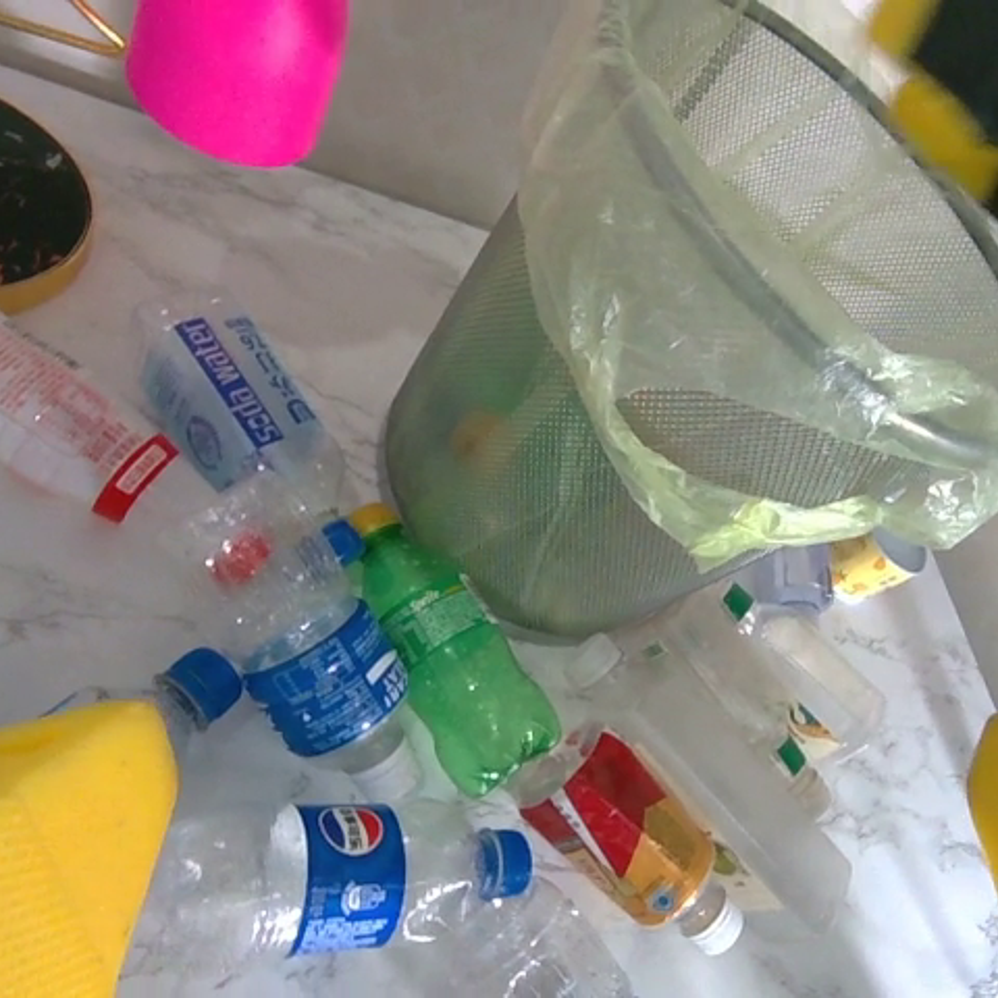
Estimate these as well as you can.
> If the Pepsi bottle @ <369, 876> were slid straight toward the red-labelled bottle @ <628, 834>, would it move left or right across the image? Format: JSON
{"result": "right"}
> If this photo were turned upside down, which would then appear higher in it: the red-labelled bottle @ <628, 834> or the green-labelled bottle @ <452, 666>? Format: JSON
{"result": "the red-labelled bottle"}
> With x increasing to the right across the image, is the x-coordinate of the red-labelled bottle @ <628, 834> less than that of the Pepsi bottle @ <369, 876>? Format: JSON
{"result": "no"}
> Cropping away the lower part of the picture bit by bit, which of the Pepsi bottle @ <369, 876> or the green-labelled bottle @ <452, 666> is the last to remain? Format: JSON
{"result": "the green-labelled bottle"}
